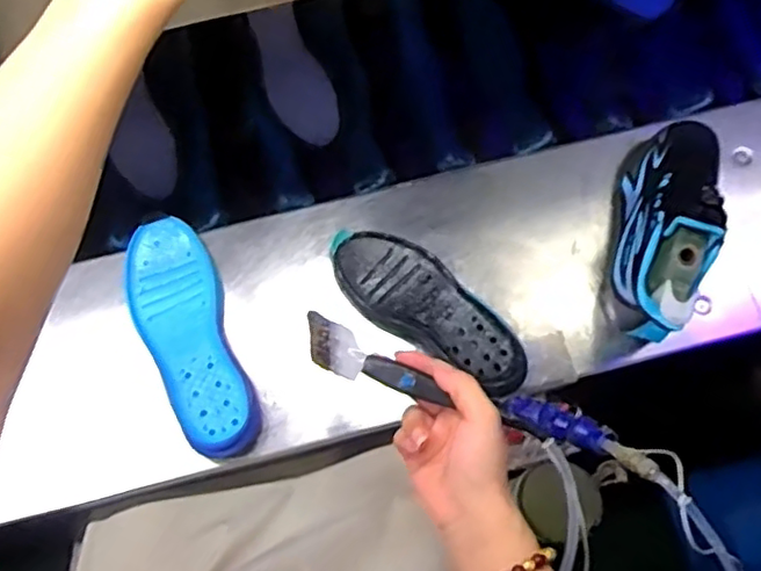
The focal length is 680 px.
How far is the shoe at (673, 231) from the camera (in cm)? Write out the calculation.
Opposite edges: (677, 122), (658, 341)
True span parallel to the image plane ≈ 20.8 cm
Span in the image = √((677 - 658)² + (341 - 122)²) = 220 px
Distance from the camera = focal length × true span / span in the image = 680 × 20.8 / 220 = 64.3 cm
